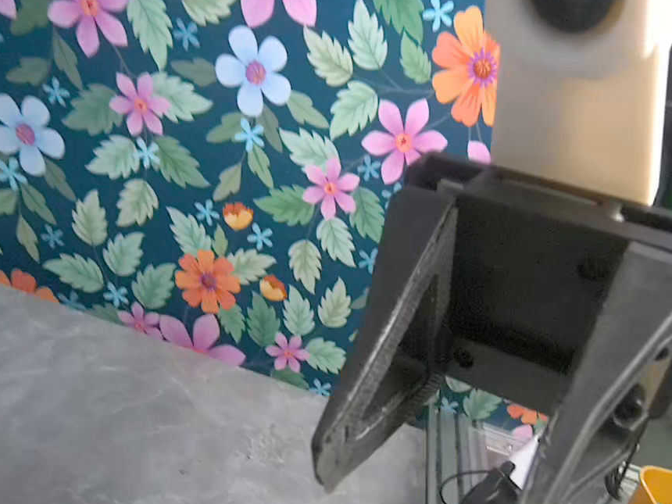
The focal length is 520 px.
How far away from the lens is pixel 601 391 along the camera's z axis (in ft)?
0.36

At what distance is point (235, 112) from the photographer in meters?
0.70

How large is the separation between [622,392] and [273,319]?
26.99 inches

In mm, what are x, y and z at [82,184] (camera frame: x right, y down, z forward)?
(-316, -74, 766)

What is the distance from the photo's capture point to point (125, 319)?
0.81 m

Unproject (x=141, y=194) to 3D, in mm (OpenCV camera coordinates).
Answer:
(-243, -62, 756)

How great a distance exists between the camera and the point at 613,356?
11.3cm

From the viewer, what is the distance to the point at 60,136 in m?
0.75

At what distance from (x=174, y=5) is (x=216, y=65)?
2.69 inches

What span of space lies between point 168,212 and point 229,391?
239 mm

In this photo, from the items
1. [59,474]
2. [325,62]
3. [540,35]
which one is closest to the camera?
[540,35]

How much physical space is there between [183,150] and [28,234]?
0.25 m

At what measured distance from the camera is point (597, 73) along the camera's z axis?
4.60 inches

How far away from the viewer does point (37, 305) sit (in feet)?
2.39

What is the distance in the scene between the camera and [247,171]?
0.72m

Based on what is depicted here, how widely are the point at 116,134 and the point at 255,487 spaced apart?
44.7 cm

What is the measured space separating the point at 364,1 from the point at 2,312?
1.792 feet

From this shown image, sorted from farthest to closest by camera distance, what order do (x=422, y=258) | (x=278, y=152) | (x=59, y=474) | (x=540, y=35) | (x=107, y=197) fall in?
1. (x=107, y=197)
2. (x=278, y=152)
3. (x=59, y=474)
4. (x=422, y=258)
5. (x=540, y=35)

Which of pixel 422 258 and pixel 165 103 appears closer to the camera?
pixel 422 258

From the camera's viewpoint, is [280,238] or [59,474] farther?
[280,238]

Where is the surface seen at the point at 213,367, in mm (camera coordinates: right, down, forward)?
(-153, 145, 711)

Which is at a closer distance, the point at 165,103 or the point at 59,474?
the point at 59,474

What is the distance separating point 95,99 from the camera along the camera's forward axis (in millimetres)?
729
